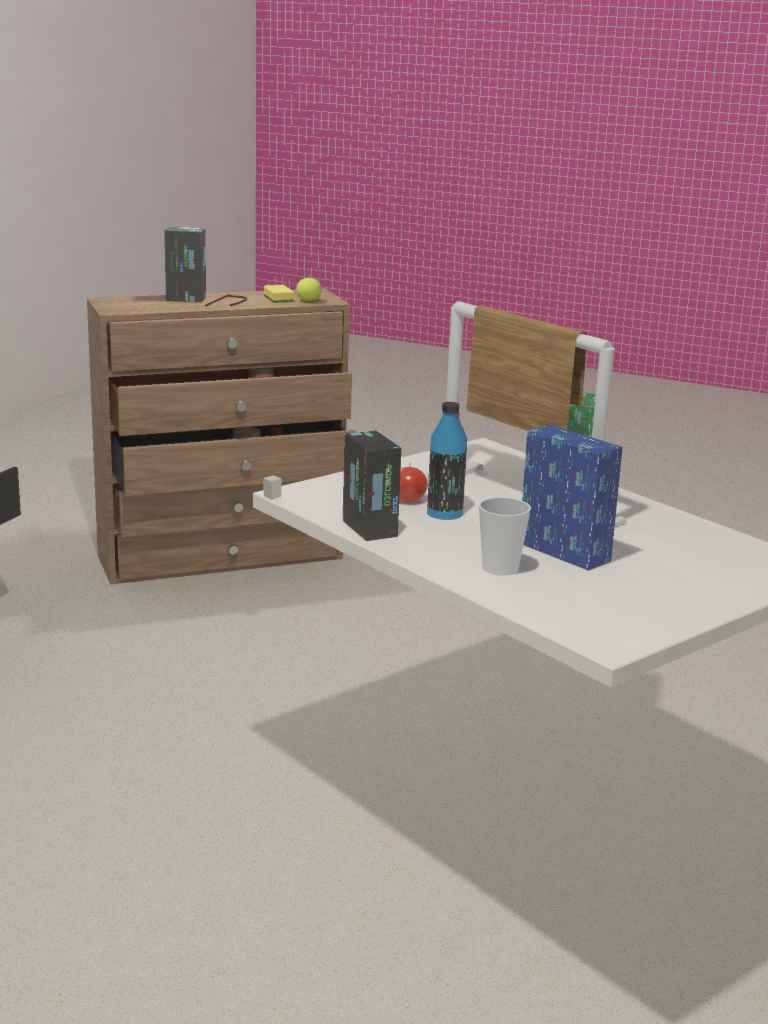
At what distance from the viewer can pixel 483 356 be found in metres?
2.493

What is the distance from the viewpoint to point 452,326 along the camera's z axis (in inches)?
100.17

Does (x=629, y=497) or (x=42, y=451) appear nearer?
(x=629, y=497)

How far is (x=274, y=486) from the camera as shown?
249.7 cm

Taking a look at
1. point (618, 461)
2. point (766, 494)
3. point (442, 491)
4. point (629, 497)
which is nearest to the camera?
point (618, 461)

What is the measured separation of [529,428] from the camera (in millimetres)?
2442

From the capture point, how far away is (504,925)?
2.393 metres

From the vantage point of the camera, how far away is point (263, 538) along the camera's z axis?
12.375 ft

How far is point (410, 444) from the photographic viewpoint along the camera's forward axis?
4.889 meters

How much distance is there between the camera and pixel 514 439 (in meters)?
4.986

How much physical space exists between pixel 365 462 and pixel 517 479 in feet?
1.518

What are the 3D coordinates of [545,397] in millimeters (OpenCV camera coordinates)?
(280, -199, 2397)

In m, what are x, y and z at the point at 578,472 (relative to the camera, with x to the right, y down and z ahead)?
(0.312, -0.063, 2.213)

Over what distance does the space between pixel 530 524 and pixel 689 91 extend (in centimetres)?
367.4

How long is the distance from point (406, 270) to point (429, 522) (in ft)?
12.865

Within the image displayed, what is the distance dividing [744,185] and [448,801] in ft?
11.614

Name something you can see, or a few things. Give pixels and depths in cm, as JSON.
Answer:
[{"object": "cup", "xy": [502, 534], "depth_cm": 218.0}, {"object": "bottle", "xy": [447, 466], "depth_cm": 240.2}]

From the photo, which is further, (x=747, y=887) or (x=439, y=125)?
(x=439, y=125)
